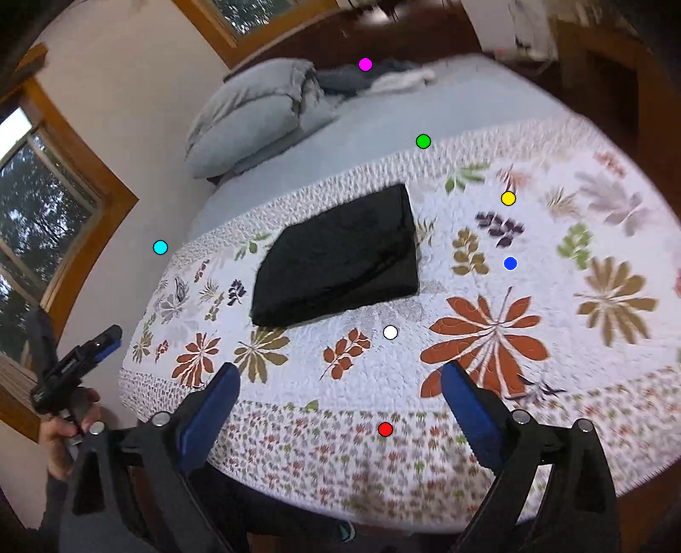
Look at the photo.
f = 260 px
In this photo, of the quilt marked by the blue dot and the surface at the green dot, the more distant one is the surface at the green dot.
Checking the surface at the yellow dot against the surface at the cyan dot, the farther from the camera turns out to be the surface at the cyan dot.
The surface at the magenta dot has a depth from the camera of 1.134 metres.
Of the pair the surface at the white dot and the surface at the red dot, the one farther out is the surface at the white dot.
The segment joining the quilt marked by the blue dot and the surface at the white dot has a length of 0.214 metres.
